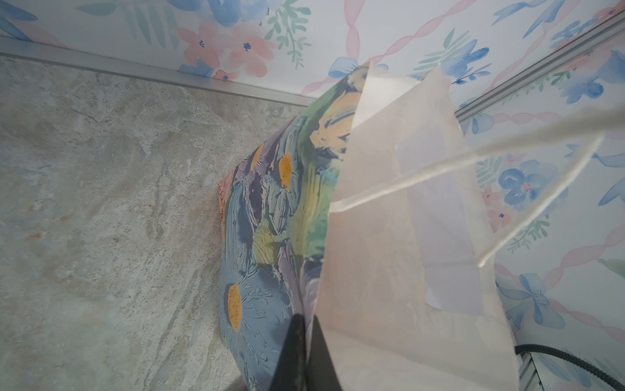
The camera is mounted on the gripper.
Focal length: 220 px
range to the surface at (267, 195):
14.2 cm
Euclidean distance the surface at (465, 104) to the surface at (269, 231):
86.8 cm
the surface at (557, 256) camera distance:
61.0 cm
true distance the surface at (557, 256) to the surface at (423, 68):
61.8 cm
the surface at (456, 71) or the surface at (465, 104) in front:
the surface at (456, 71)
